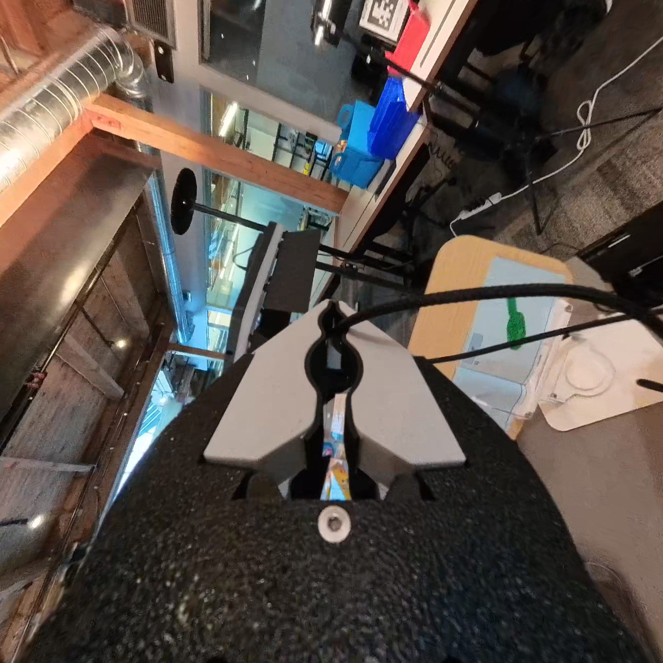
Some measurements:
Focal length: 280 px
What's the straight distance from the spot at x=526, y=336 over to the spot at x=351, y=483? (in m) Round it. roughly 0.69 meters
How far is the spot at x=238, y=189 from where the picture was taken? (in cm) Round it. roughly 436 centimeters
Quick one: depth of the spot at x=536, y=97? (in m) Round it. roughly 1.59 meters
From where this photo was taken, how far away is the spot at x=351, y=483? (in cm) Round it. roughly 90 centimeters
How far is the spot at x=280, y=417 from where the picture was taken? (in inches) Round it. roughly 3 inches
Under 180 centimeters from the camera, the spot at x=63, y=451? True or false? false
